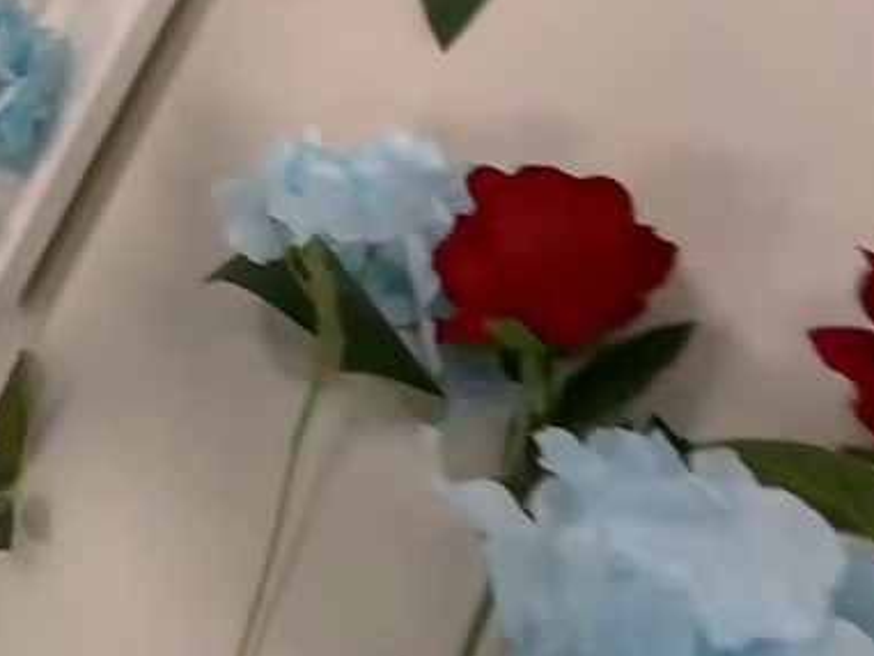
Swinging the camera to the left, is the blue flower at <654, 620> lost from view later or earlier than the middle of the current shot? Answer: Earlier
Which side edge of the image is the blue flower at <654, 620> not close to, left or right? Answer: Left
